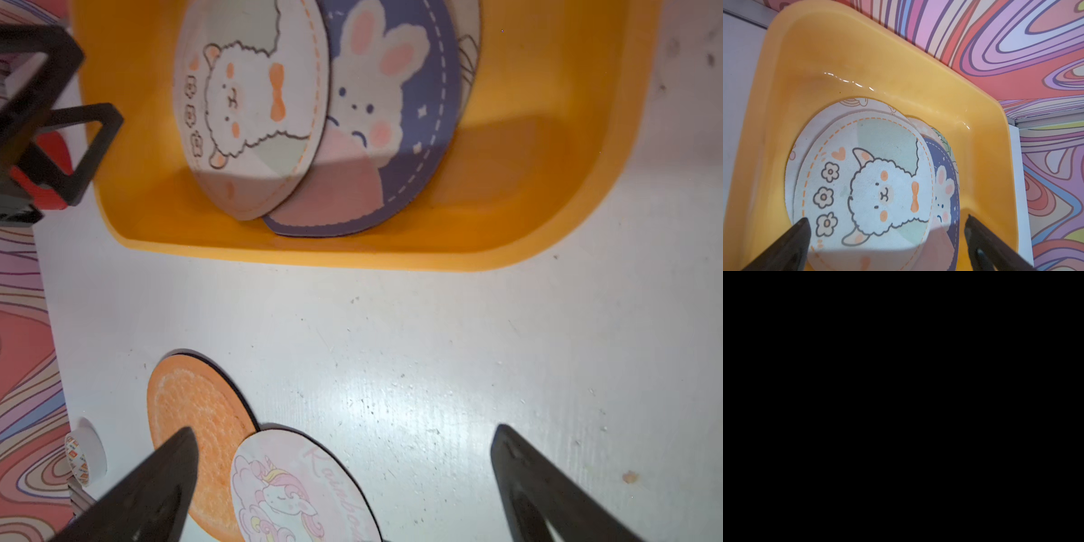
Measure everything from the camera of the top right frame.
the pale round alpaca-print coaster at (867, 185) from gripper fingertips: 8.2 centimeters
